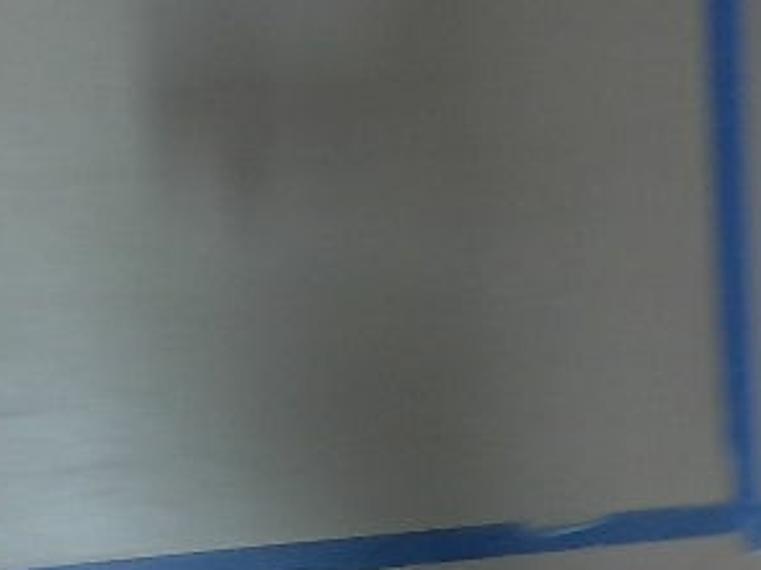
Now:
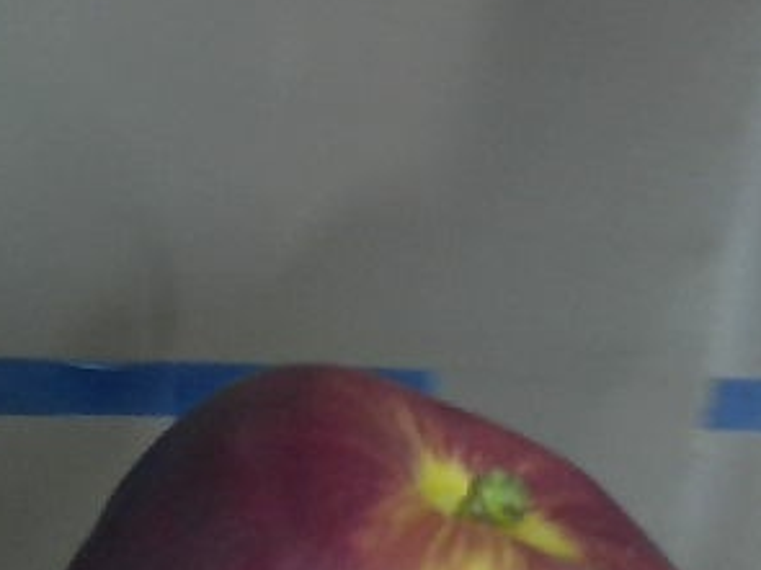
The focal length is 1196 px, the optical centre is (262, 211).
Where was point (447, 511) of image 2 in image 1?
out of view
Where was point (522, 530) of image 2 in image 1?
out of view
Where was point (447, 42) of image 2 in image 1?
out of view
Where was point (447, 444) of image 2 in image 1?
out of view
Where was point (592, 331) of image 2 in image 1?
out of view
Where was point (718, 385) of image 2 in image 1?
out of view
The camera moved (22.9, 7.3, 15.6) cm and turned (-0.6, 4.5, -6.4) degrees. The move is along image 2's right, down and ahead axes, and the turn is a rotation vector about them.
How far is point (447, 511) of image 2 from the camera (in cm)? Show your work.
In image 1: out of view, so can't triangulate
Depth ~ 13.4 cm
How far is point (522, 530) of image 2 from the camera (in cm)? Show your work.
In image 1: out of view, so can't triangulate
Depth ~ 13.5 cm
